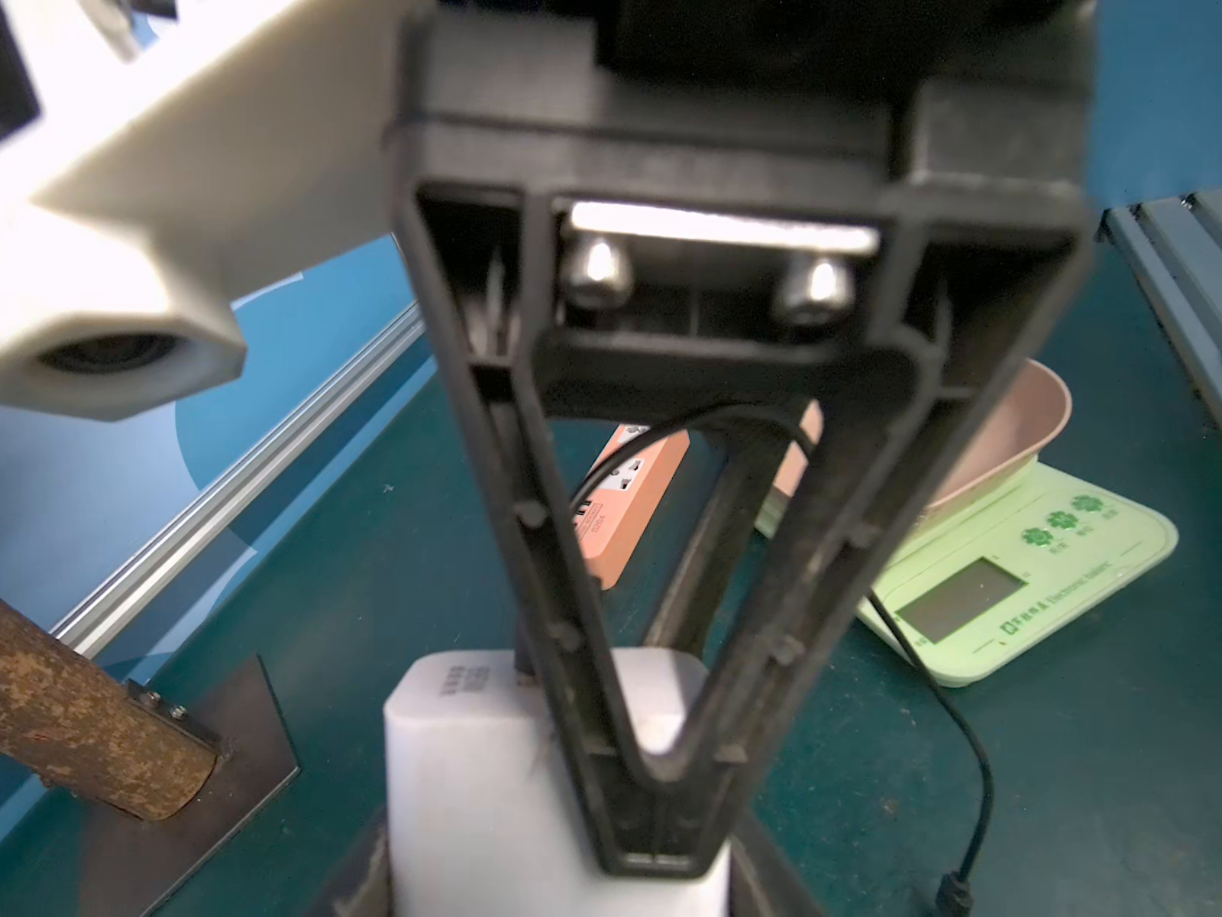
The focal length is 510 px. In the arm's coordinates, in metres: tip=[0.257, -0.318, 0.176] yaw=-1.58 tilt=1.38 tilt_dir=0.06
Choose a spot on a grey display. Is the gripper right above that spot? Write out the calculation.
Grey display: pixel (962, 597)
Spot straight below the gripper: (558, 788)
Offset right in the image ≈ 0.149 m
Offset up in the image ≈ 0.117 m
Image right, in the arm's axes = (cos(yaw), sin(yaw)) = (cos(-1.58), sin(-1.58)) = (-0.009, -1.000)
Image up, in the arm's axes = (-sin(yaw), cos(yaw)) = (1.000, -0.009)
Move = offset right * image right + offset up * image up = 0.149 * (-0.009, -1.000) + 0.117 * (1.000, -0.009) = (0.116, -0.150) m
Goal = tip + move = (0.257, -0.318) + (0.116, -0.150) = (0.373, -0.468) m
Length of the move = sqrt(0.116^2 + (-0.150)^2) = 0.190 m
Lined up (within 0.02 m)? 0.190 >= 0.02, so no
